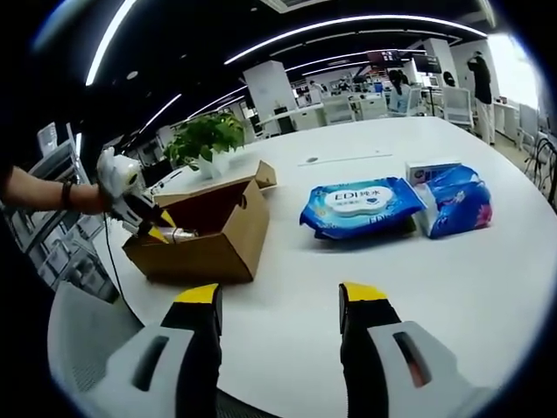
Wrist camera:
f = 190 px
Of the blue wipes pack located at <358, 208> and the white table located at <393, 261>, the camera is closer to the white table.
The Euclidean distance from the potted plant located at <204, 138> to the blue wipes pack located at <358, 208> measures 65.8cm.
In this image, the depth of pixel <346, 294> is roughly 8.9cm.
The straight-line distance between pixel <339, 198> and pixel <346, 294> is 21.5cm.
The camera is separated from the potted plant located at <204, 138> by 67.2cm.
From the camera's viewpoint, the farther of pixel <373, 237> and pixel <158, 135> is pixel <158, 135>.
